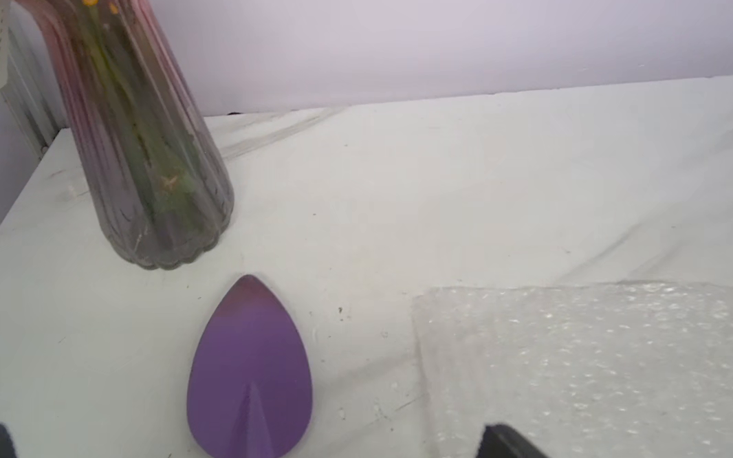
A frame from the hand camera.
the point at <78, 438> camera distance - 24.5 centimetres
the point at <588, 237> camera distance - 35.1 centimetres
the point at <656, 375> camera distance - 28.8 centimetres
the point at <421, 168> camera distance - 39.8 centimetres
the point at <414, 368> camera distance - 28.3 centimetres
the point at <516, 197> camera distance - 37.6 centimetres
